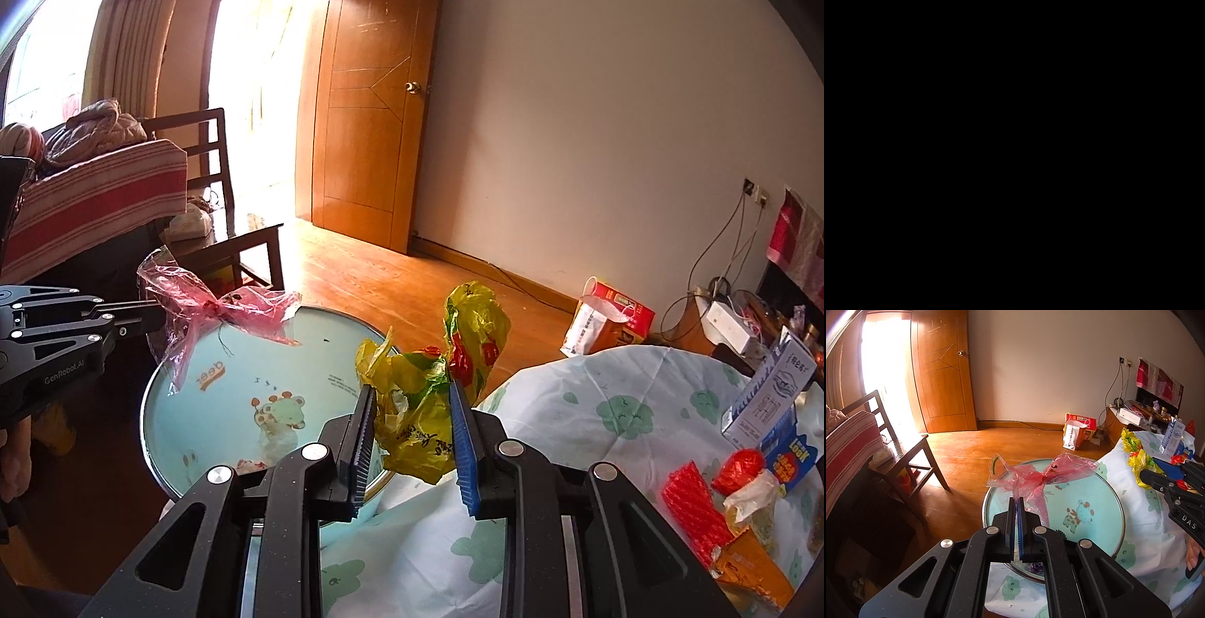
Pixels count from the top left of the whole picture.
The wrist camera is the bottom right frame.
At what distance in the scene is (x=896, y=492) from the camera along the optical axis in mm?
582

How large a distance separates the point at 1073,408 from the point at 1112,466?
1.476 metres

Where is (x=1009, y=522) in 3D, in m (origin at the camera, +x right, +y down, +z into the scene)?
(-0.004, 0.036, 0.089)

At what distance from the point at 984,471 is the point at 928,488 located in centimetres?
49.2

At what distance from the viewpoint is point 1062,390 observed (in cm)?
141.4

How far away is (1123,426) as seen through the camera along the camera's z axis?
1109mm

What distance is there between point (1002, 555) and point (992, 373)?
1.709 m

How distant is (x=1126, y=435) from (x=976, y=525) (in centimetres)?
85.3

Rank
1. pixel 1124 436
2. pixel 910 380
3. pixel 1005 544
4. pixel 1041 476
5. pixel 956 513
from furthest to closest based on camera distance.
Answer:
pixel 910 380 → pixel 956 513 → pixel 1124 436 → pixel 1041 476 → pixel 1005 544

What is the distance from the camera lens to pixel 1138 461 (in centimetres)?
13.8

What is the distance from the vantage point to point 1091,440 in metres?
1.498

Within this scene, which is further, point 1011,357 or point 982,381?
point 982,381

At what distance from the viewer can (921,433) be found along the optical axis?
185.0cm

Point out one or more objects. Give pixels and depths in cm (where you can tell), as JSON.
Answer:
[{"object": "yellow bag", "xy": [1139, 461], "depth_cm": 13.7}, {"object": "striped sofa", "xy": [847, 450]}, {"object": "crumpled pink plastic bag", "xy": [1039, 475], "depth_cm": 14.5}, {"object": "round light-blue basin", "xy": [1098, 499], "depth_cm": 24.4}, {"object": "wooden chair", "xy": [904, 452], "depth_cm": 62.7}]

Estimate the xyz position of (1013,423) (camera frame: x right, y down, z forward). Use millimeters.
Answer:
(-30, -516, 1740)

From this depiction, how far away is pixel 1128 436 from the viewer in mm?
171

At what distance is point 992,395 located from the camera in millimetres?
1549

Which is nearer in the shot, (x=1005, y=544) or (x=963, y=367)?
(x=1005, y=544)
